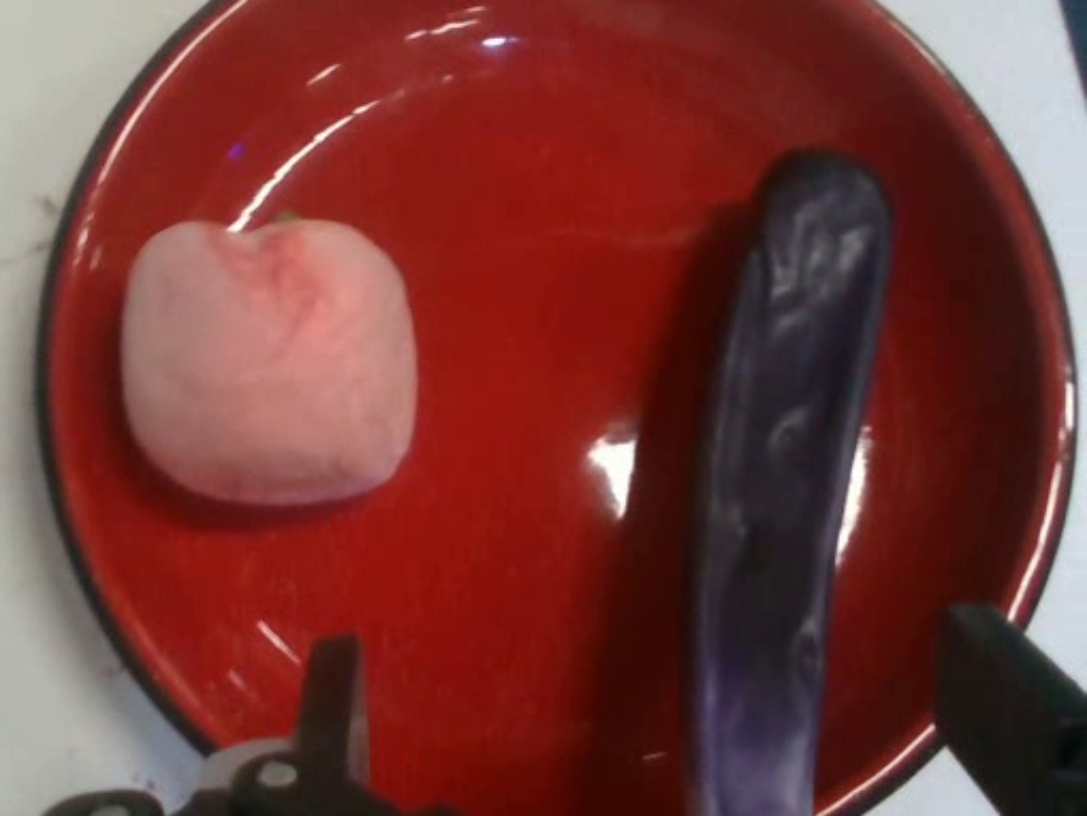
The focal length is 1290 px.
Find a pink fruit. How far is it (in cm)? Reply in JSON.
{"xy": [272, 364], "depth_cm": 26.5}
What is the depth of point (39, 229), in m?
0.34
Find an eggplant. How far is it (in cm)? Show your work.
Location: (780, 507)
Opposite edges: (694, 498), (842, 517)
Apparent span = √((842 - 694)² + (517 - 498)²) = 149 px
Physical span ≈ 3.2 cm
Distance = focal length × physical span / apparent span = 1290 × 3.2 / 149 = 27.7 cm
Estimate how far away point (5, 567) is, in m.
0.32
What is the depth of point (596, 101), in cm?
34.9
